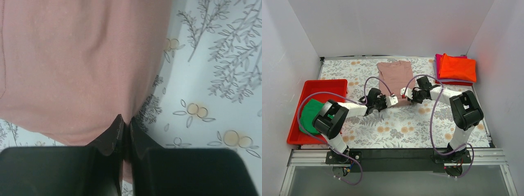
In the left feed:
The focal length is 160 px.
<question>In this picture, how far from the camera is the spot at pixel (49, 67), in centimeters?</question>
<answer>18.5</answer>
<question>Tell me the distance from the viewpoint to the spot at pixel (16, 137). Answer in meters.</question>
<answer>0.216</answer>
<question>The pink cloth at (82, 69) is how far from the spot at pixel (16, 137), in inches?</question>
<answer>5.6</answer>
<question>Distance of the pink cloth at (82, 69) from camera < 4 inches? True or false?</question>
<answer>False</answer>
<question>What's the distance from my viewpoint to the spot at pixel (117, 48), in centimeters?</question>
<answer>15.1</answer>
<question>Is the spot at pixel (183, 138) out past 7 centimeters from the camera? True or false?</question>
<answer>True</answer>
